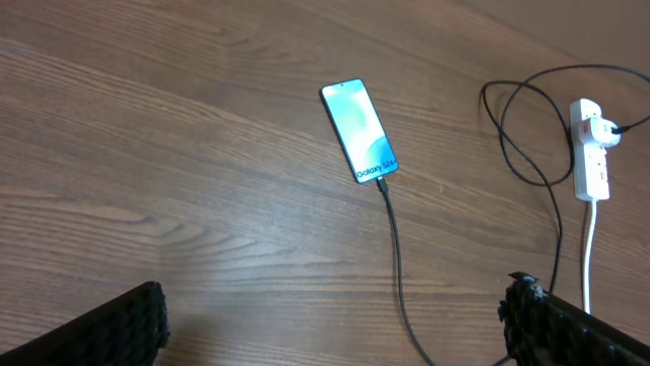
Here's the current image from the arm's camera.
> If I'm looking through this camera, how far away is the spot at pixel (43, 329)? Tell me briefly.
It's roughly 34.2 centimetres from the lens.
> Let me know the depth of the spot at pixel (440, 111). Tell me briefly.
56.7 centimetres from the camera.
> What distance is the spot at pixel (493, 202) from the camera at? Tell me briefly.
Depth: 55.9 centimetres.
> what is the distance from camera to the spot at pixel (625, 135) minus the distance to the spot at pixel (271, 189)
Tell me briefly.
by 26.3 centimetres
